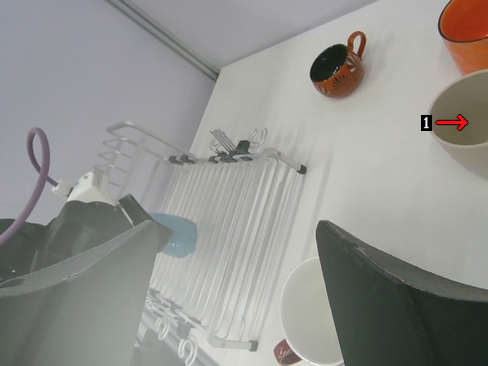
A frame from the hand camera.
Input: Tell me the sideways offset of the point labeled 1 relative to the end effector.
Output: For the point labeled 1: 23.5 centimeters right.
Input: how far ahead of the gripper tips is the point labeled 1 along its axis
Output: Roughly 16.7 centimeters ahead of the tips.
